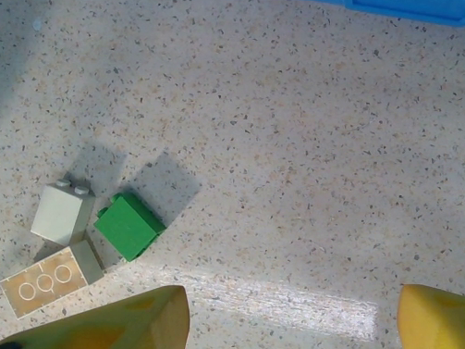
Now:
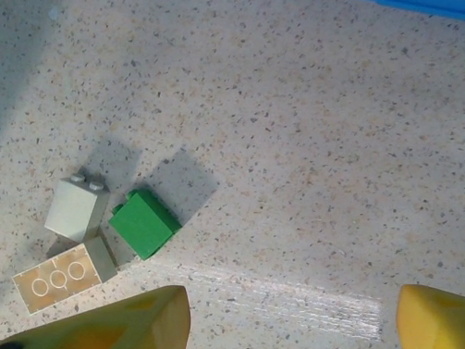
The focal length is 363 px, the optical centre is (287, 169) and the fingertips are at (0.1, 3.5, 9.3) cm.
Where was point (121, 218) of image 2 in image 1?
[106, 222]
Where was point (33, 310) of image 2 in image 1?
[21, 314]
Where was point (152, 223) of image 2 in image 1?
[137, 225]
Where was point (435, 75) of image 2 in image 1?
[406, 75]
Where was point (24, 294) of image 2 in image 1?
[11, 299]
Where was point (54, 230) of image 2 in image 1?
[40, 235]
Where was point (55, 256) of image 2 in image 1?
[41, 260]
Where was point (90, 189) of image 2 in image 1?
[75, 193]
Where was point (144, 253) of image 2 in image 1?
[130, 254]
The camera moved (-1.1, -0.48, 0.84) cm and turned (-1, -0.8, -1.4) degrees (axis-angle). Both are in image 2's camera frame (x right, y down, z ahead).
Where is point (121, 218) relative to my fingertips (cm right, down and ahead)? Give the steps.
Same point in image 1: (106, 222)
Lens distortion: small
Corrected for the turn = (106, 222) rotated by (1, 0.8, 1.4) degrees = (112, 211)
Parallax in x = 112 − 121 = -9 px, too small to triangulate
Estimated depth ≈ 25.2 cm
Right of the camera = (x − centre x) × depth ÷ focal length = (121 − 287) × 25.2 ÷ 363 = -11.5 cm
Down from the camera = (y − centre y) × depth ÷ focal length = (218 − 169) × 25.2 ÷ 363 = 3.4 cm
Offset = (right, down, depth) − fingertips = (-11.5, 3.4, 25.2) − (0.1, 3.5, 9.3) = (-11.6, -0.1, 15.9) cm
Between the fingers? no
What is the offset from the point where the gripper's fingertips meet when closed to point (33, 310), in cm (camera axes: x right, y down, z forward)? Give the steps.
Same point in image 1: (21, 314)
Lens distortion: small
Corrected for the turn = (21, 314) rotated by (1, 0.8, 1.4) degrees = (27, 299)
Parallax in y = 299 − 310 = -11 px
Pixels from centre = 299 − 169 = 130 px
Depth = (focal length × move down − pixels from centre × move ahead) ÷ parallax = (363 × (-0.48) − 130 × 0.84) ÷ (-11) = (-174.24 − 109.2) ÷ (-11) = -283.44 ÷ (-11) = 25.8 cm
Right of the camera ≈ -18.3 cm
Down from the camera ≈ 10.1 cm
Offset = (right, down, depth) − fingertips = (-18.3, 10.1, 25.8) − (0.1, 3.5, 9.3) = (-18.4, 6.6, 16.5) cm
Between the fingers? no
